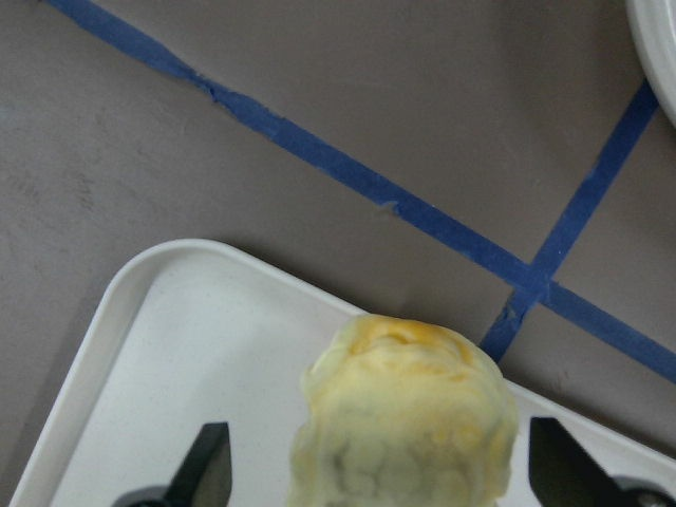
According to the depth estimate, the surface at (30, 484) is 7.1 inches from the camera.
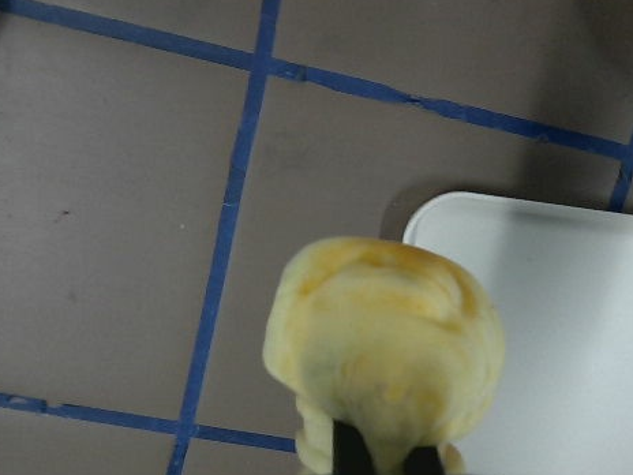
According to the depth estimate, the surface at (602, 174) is 15.5 inches from the camera.
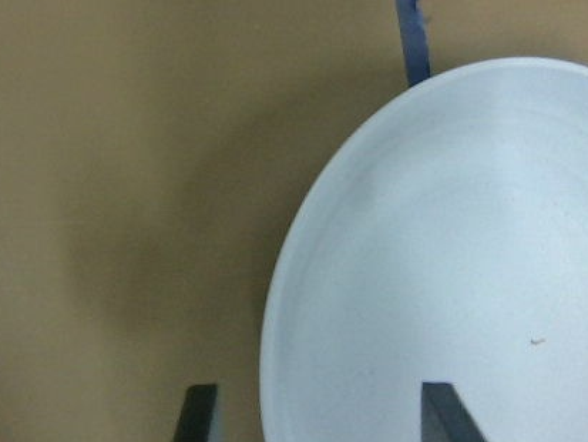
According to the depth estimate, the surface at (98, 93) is 8.1 inches from the camera.
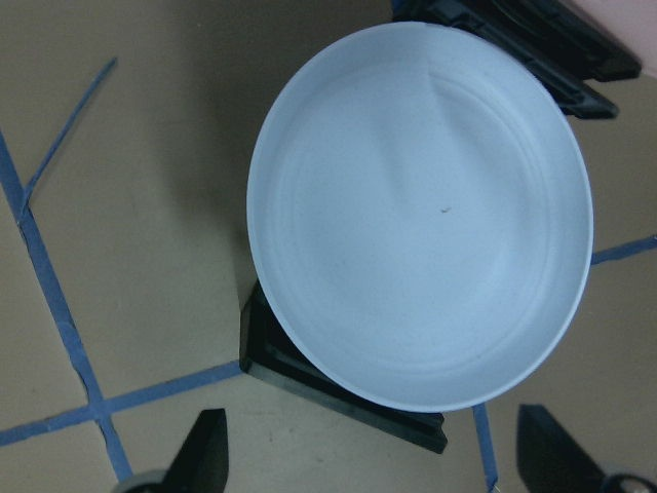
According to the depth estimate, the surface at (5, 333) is 9.7 inches from the camera.
